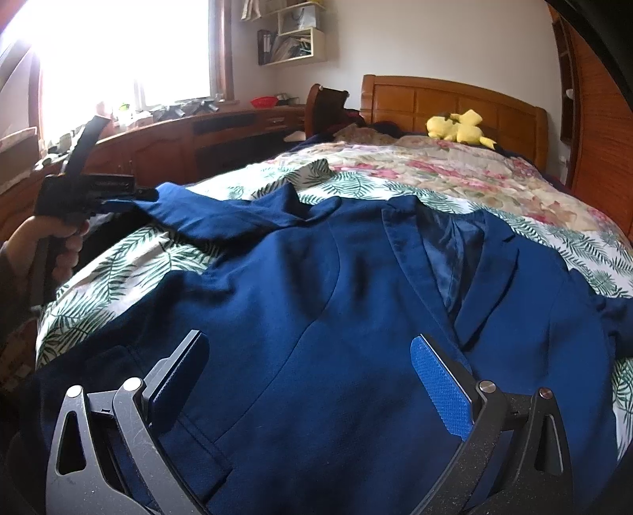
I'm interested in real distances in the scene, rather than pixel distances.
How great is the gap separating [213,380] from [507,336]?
236mm

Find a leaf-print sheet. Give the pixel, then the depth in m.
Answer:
[119,273], 0.239 m

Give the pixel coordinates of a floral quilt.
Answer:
[455,174]

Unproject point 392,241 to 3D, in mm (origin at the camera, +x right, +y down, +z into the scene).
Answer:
(105, -28, 299)

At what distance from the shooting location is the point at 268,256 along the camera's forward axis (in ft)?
0.77

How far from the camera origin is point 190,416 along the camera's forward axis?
105 mm

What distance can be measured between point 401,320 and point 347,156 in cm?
81.2

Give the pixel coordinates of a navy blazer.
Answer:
(317,301)

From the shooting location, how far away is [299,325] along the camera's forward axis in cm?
16.5

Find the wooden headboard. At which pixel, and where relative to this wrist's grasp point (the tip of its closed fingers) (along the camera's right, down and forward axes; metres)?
(435, 99), offset (0.876, -1.176, 1.115)

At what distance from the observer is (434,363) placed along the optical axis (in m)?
0.08

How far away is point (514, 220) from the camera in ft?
1.26

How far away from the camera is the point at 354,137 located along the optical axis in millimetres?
1270

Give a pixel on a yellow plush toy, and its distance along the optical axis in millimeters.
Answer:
(459, 127), 1136 millimeters

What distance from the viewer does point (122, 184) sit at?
0.682 feet

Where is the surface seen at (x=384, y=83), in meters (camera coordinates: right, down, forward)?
(0.555, -1.332, 1.385)

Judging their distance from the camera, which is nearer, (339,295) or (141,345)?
(141,345)

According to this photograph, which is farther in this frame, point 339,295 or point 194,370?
point 339,295

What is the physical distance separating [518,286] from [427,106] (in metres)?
1.66

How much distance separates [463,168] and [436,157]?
20.7 centimetres

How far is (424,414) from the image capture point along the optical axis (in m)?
0.10

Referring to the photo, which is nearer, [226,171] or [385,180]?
[385,180]
